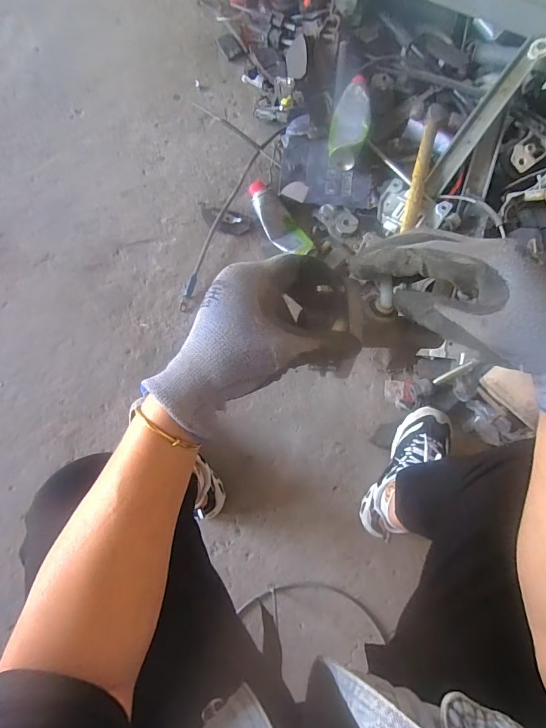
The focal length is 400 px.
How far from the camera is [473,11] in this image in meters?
0.78

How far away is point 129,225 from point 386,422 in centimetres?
68.3

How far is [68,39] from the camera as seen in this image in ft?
2.97

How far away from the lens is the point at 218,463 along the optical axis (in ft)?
2.64

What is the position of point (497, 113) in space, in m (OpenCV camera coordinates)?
(0.429, -0.479, 0.764)

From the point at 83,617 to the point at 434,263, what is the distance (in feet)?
0.99

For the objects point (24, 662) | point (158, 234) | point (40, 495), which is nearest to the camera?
point (24, 662)

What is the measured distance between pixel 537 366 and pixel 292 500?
24.87 inches

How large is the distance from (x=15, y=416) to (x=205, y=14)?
0.98 meters

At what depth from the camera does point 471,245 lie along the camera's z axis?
0.25 m

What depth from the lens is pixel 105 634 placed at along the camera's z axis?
244mm

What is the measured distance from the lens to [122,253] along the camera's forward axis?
2.797ft

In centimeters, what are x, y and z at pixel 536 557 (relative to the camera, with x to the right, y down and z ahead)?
(19.1, 14.0, 28.9)

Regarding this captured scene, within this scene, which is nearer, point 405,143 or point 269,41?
point 405,143

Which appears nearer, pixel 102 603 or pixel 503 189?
pixel 102 603

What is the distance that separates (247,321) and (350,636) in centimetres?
76.6

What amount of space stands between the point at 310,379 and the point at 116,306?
17.14 inches

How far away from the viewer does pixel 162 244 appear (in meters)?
0.86

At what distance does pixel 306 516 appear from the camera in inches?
31.31

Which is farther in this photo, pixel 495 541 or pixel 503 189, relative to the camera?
pixel 503 189

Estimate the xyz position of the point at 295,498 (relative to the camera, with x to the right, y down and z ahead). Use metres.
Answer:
(0.045, 0.270, 0.800)

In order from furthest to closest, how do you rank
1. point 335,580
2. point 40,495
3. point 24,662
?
point 335,580, point 40,495, point 24,662

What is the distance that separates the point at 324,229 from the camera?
852mm
